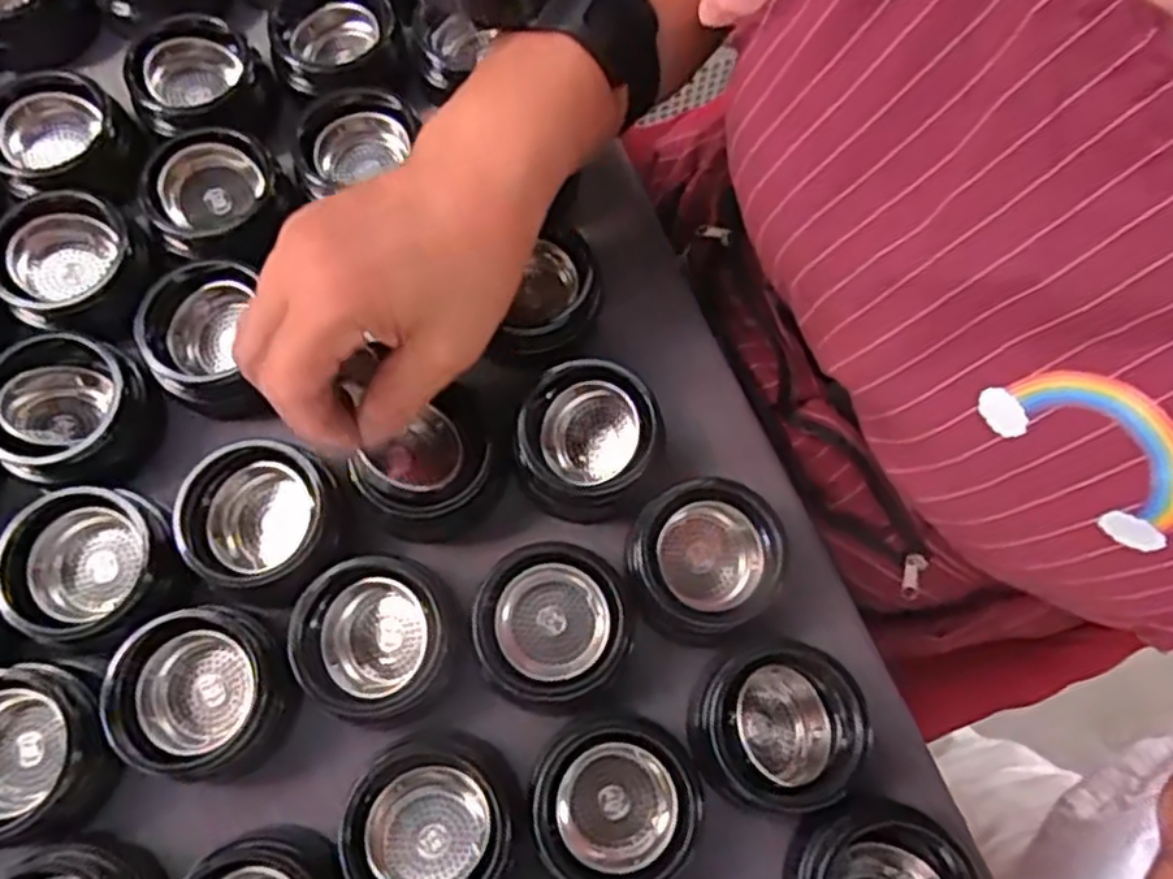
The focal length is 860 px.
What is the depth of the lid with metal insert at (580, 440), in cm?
37.1
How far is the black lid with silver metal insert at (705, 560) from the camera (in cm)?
36.1
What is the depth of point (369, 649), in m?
0.329
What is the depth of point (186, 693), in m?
0.326
